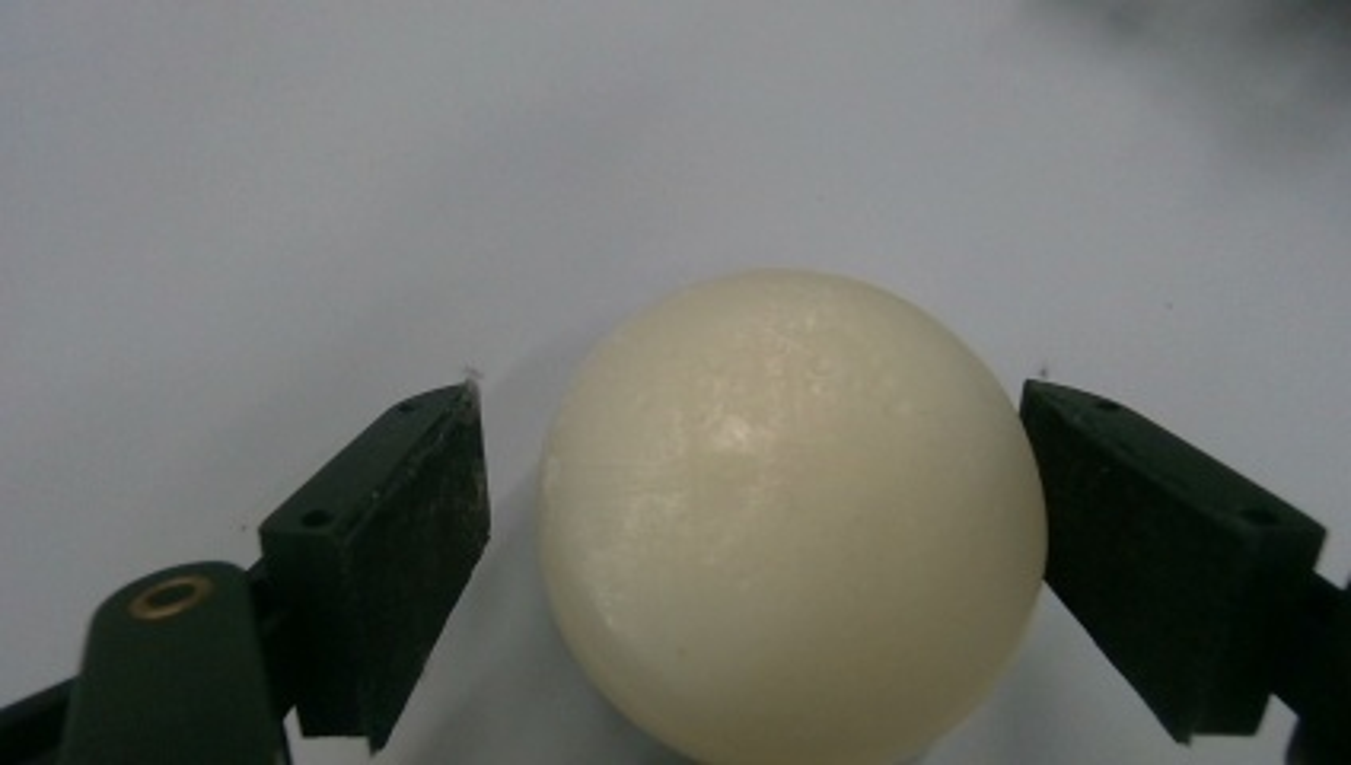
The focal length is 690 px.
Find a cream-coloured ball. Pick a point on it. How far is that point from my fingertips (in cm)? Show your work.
Where the fingertips would meet: at (734, 428), depth ≈ 11.4 cm
Cream-coloured ball: at (794, 517), depth ≈ 8.0 cm
Forward = object depth - fingertip depth = 8.0 - 11.4 = -3.4 cm
Right of the fingertips ≈ 0.4 cm
Down from the fingertips ≈ 0.8 cm
Distance = √(forward² + right² + down²) = √((-3.4)² + 0.4² + 0.8²) = 3.5 cm
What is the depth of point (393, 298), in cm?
13.3
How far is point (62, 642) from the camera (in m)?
0.108
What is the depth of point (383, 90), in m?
0.155
